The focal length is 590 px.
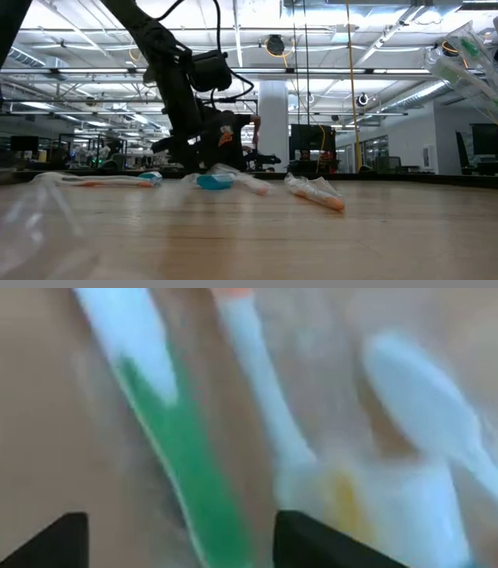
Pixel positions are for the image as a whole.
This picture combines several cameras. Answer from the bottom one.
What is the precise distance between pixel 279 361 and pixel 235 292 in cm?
1.8

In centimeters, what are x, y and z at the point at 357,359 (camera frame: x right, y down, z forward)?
(2.3, -1.5, 14.1)

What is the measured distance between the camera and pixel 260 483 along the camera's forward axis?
132 millimetres

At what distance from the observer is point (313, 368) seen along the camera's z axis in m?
0.14

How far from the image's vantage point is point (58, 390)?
0.375 ft

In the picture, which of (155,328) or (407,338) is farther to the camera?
(407,338)

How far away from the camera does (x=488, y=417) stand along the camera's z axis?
15.5 centimetres

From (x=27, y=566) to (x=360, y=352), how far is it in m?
0.09

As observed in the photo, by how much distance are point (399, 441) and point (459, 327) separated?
0.103ft

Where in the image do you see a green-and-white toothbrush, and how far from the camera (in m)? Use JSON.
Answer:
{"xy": [124, 368], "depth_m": 0.119}

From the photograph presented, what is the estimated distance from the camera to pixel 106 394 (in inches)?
4.66

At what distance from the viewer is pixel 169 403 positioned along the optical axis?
12.3 centimetres

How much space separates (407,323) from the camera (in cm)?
14.6

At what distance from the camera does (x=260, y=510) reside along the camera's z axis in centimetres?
13.1

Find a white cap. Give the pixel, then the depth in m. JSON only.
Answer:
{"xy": [413, 512], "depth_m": 0.145}

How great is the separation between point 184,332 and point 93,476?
0.117ft

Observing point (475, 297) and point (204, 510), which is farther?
point (475, 297)

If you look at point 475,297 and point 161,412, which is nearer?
point 161,412

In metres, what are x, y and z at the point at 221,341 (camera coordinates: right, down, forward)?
(-0.007, -0.019, 0.128)
